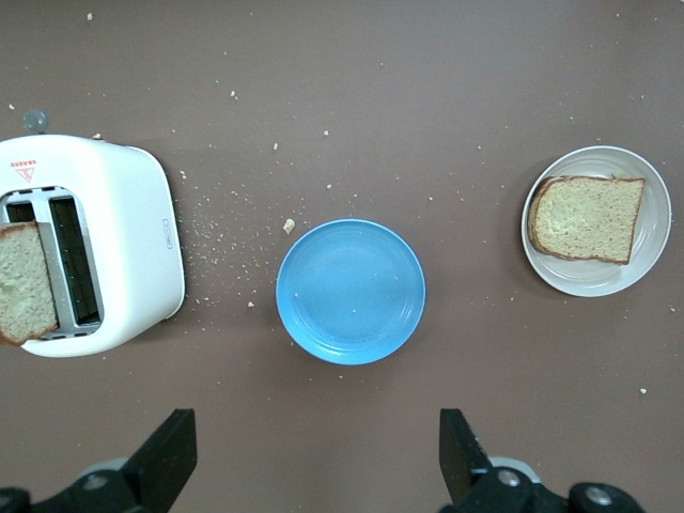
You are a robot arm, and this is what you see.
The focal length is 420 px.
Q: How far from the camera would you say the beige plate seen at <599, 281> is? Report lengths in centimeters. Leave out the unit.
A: 56.4
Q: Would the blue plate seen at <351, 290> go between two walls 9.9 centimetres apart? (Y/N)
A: N
